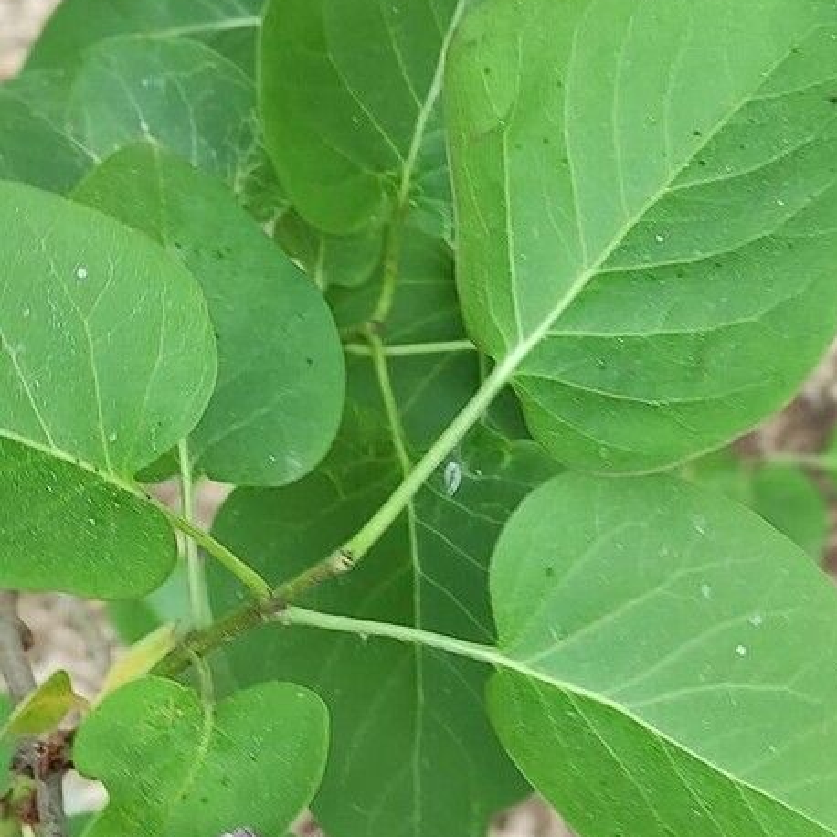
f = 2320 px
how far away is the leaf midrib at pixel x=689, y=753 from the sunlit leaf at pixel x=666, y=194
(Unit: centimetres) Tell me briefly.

7.6 cm or so.

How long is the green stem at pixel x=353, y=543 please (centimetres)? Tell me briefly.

My estimate is 6.9 cm.

